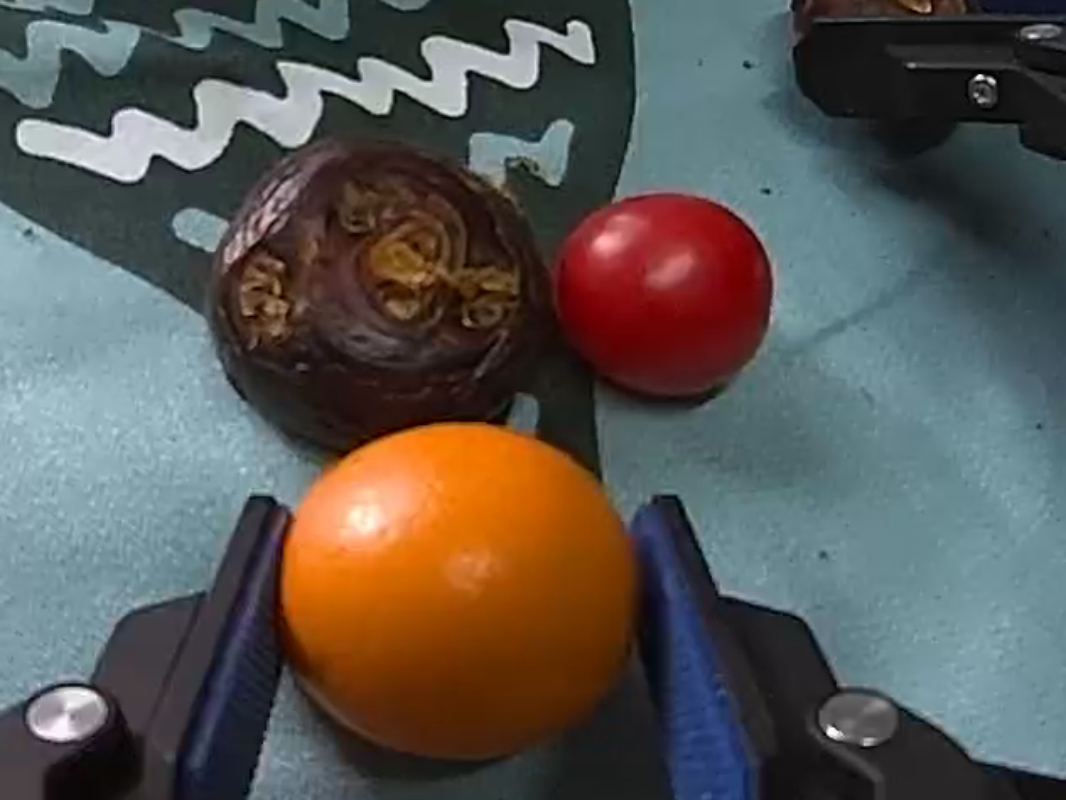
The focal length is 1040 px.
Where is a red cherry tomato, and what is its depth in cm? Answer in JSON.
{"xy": [662, 294], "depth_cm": 13.8}
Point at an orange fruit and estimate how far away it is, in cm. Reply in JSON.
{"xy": [459, 589], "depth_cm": 9.5}
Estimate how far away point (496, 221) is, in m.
0.139
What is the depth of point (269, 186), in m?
0.136
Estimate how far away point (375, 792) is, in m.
0.111
